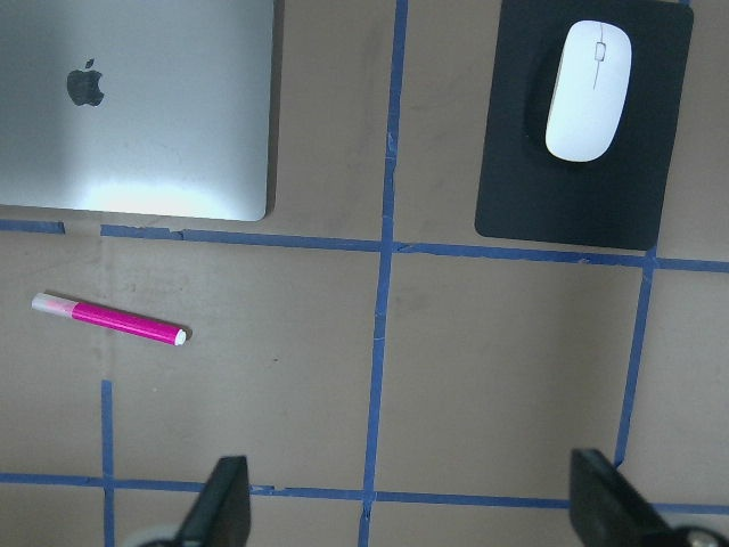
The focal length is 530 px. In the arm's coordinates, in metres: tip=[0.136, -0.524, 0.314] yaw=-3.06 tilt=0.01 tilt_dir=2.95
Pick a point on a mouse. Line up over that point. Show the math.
Mouse: at (594, 73)
Going straight down, the gripper lands at: (378, 304)
Gap right in the picture ≈ 0.177 m
Gap up in the picture ≈ 0.191 m
Picture right, in the arm's axes = (cos(yaw), sin(yaw)) = (cos(-3.06), sin(-3.06)) = (-0.997, -0.082)
Picture up, in the arm's axes = (-sin(yaw), cos(yaw)) = (0.082, -0.997)
Move = gap right × picture right + gap up × picture up = 0.177 × (-0.997, -0.082) + 0.191 × (0.082, -0.997) = (-0.161, -0.205) m
Target = tip + move = (0.136, -0.524) + (-0.161, -0.205) = (-0.025, -0.729) m
Distance to move = √((-0.161)² + (-0.205)²) = 0.261 m
Lined up before the move (within 0.02 m)? 0.261 ≥ 0.02, so no
